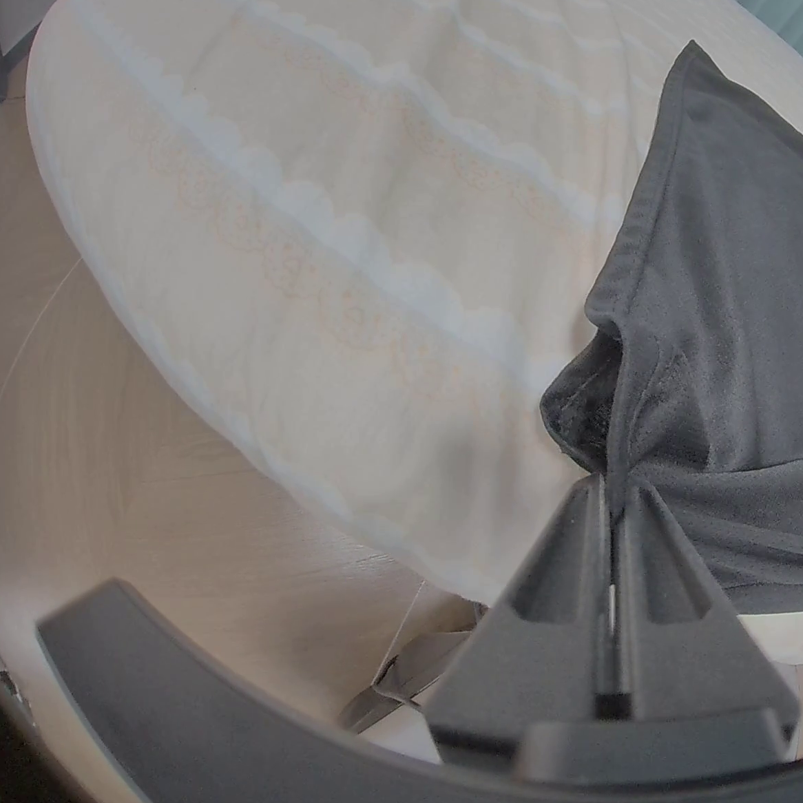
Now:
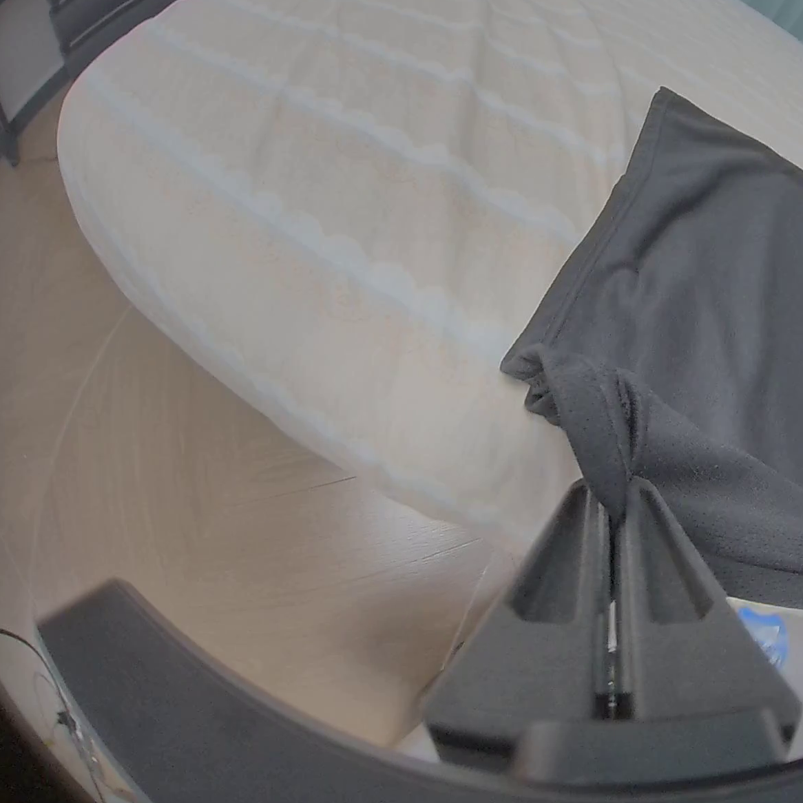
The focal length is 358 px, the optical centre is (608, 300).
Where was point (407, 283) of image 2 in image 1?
[324, 208]
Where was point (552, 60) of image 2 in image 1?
[549, 12]
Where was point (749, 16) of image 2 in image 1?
[755, 24]
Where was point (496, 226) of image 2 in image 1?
[453, 157]
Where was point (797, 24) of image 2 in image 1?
[799, 42]
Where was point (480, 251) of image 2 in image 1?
[427, 182]
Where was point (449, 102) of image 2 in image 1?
[424, 28]
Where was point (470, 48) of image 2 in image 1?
out of view
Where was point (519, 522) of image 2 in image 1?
[439, 551]
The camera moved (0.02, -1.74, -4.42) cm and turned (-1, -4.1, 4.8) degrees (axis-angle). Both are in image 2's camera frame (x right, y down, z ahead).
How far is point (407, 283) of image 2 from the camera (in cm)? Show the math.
In image 1: (324, 208)
Lens distortion: too large to triangulate
Depth by eye ≈ 15.0 cm
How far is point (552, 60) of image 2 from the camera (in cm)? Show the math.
In image 1: (549, 12)
Lens distortion: too large to triangulate
Depth by eye ≈ 27.8 cm
